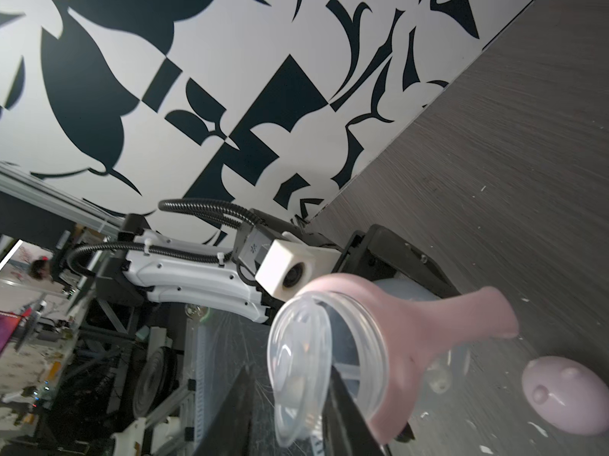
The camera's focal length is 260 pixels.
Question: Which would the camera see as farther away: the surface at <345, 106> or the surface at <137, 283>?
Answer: surface at <345, 106>

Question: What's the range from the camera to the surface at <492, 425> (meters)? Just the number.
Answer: 0.317

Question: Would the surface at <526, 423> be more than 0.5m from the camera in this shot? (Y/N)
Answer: N.

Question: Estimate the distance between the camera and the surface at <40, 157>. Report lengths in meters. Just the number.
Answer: 0.502

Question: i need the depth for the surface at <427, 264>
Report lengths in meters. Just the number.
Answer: 0.190

